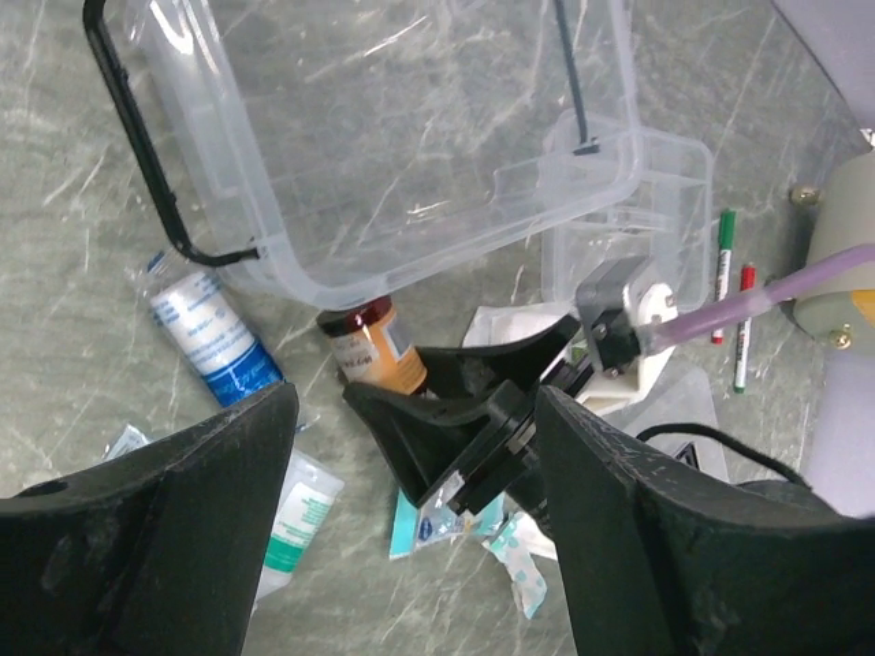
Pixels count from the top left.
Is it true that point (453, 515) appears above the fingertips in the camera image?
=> no
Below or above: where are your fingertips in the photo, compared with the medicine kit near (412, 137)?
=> below
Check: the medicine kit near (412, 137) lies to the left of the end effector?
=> yes
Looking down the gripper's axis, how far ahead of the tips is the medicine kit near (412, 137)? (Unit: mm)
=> about 240mm
